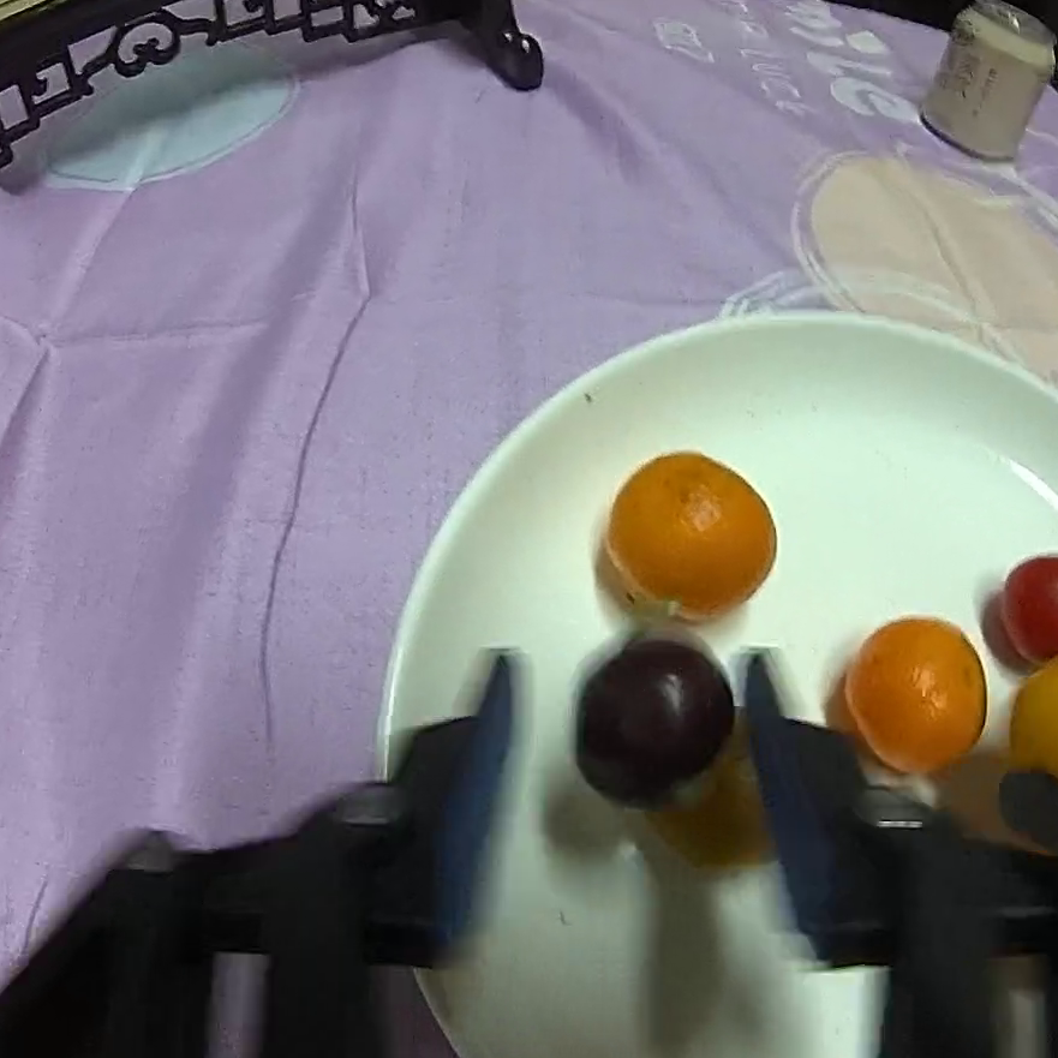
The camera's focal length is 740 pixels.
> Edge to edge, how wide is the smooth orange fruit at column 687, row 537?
Roughly 39 millimetres.
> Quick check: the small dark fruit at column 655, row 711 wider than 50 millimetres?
no
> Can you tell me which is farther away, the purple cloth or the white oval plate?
The purple cloth, I'd say.
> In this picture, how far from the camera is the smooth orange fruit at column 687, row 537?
The camera is 161 millimetres from the smooth orange fruit at column 687, row 537.
